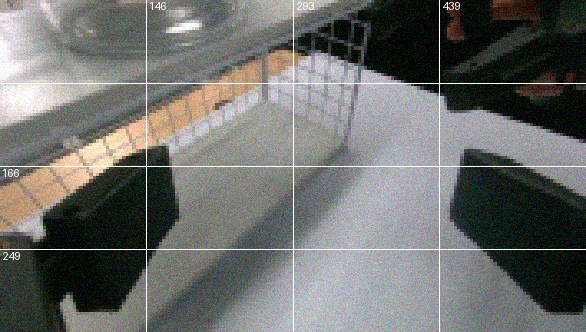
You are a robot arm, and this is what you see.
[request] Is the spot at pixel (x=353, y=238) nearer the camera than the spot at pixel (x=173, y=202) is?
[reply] no
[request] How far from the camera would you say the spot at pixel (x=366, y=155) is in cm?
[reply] 41.3
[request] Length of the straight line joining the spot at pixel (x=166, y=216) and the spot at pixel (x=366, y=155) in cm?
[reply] 35.3
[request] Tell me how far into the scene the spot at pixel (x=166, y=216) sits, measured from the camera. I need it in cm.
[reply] 9.0
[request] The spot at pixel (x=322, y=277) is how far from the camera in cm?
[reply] 28.8
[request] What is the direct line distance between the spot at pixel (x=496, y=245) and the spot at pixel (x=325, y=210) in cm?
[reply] 26.7
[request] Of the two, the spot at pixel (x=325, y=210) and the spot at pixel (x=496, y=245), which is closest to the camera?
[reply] spot at pixel (x=496, y=245)
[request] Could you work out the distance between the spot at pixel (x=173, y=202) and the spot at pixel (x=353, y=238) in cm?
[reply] 25.6
